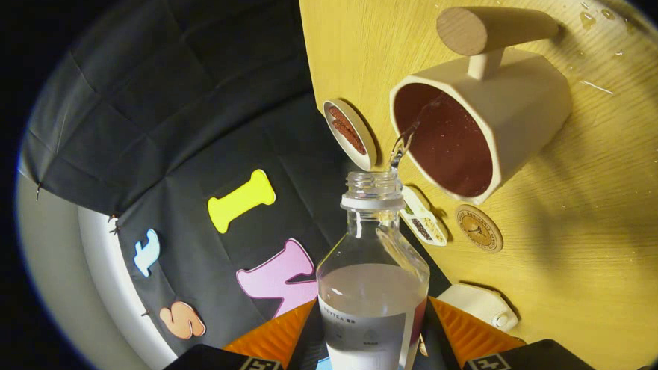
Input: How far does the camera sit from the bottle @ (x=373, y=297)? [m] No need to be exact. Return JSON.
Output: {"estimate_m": 0.10}
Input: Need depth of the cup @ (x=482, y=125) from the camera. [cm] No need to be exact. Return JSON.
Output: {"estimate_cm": 8}
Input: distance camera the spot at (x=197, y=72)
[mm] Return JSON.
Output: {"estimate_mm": 745}
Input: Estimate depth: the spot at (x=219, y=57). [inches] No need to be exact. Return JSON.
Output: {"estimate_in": 29}
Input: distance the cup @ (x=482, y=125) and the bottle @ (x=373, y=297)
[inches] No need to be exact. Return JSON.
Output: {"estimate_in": 4}
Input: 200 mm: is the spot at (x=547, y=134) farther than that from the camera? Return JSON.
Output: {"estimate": false}
